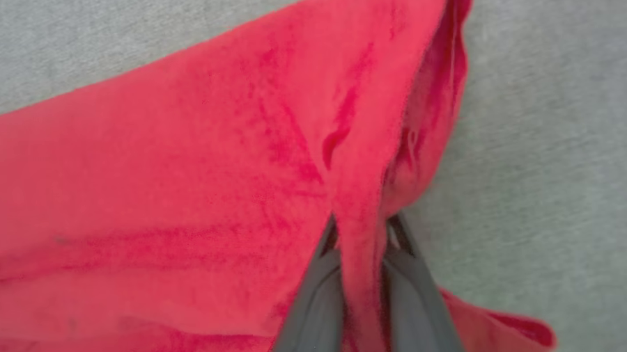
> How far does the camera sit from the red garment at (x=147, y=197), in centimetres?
About 15.1 cm from the camera.
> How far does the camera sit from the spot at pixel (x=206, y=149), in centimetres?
About 14.6 cm from the camera.
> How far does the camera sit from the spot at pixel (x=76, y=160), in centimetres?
About 16.1 cm from the camera.
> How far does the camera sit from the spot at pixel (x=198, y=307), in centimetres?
About 14.2 cm from the camera.
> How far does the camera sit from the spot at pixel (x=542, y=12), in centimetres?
About 11.9 cm from the camera.
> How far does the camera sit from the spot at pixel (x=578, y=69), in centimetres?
About 11.4 cm from the camera.
